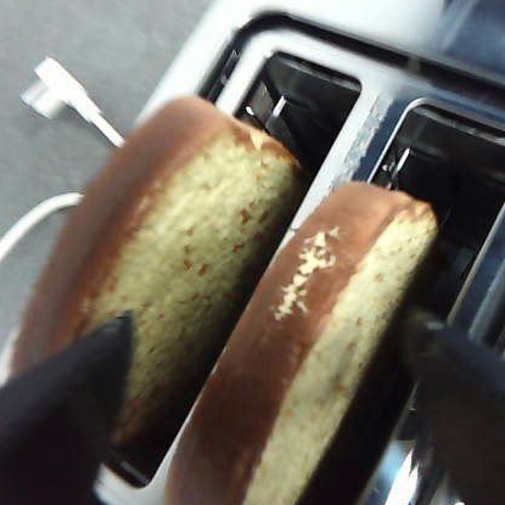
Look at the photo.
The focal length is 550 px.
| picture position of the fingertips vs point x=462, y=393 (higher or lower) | higher |
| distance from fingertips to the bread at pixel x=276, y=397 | 2.1 centimeters |
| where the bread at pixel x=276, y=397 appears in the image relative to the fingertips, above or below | below |
